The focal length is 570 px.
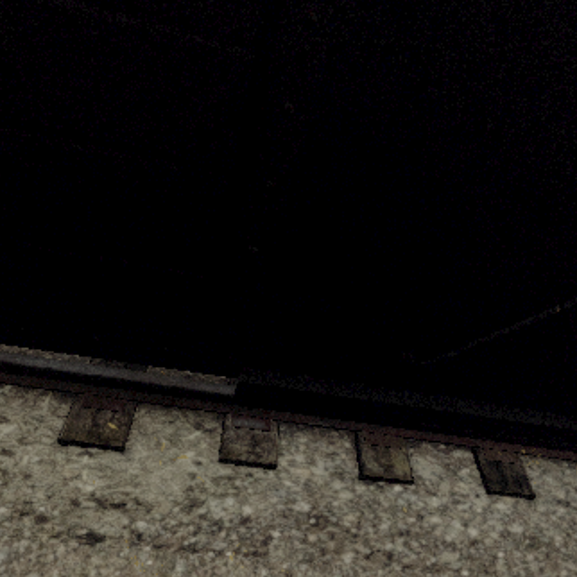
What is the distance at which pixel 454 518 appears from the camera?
4.08 m

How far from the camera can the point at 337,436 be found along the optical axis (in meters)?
4.43

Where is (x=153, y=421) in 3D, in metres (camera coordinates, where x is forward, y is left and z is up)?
(4.17, 0.94, -0.95)

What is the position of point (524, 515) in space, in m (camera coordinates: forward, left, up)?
(4.22, -1.82, -1.73)

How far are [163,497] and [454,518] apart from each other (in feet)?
6.75

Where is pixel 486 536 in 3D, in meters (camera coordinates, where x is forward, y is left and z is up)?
(4.05, -1.46, -1.81)

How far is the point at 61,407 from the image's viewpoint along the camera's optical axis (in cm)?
409

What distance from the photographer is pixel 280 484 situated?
3.97m

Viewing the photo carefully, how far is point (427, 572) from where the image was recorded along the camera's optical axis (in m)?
3.85

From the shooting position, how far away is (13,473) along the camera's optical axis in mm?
3661

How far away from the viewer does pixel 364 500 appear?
403 centimetres

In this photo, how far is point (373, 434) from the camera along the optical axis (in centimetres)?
444

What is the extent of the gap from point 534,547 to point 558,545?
0.20m

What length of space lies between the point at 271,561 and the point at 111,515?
3.42ft

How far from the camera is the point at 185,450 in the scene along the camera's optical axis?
159 inches

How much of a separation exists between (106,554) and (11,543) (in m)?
0.53
